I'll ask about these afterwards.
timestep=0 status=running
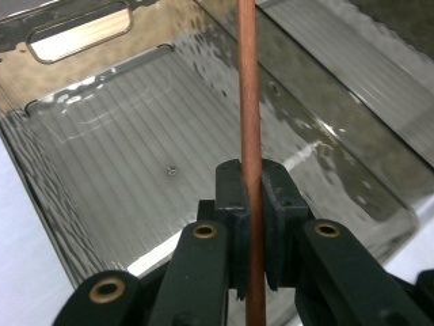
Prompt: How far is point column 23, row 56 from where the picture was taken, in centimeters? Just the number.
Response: 23.4

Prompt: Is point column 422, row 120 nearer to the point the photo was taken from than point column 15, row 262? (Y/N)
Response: N.

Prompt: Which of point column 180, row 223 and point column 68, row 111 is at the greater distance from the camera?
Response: point column 68, row 111

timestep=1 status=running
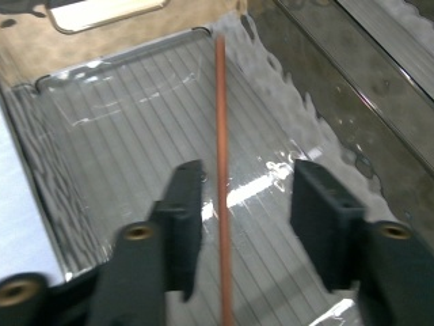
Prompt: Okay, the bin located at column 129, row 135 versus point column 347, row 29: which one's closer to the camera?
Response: point column 347, row 29

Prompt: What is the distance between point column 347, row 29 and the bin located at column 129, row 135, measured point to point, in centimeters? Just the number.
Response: 15.9

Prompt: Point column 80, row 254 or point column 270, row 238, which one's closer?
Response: point column 80, row 254

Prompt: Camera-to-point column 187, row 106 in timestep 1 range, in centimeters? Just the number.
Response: 22.5

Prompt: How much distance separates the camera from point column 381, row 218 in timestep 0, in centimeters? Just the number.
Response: 16.7

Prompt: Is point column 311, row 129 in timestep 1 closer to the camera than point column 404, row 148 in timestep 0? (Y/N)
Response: N.

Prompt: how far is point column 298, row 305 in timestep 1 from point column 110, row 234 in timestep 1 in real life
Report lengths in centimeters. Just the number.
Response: 11.9

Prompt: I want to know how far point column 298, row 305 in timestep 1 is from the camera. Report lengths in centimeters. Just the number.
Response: 17.0

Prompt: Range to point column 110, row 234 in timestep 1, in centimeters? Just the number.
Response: 17.8

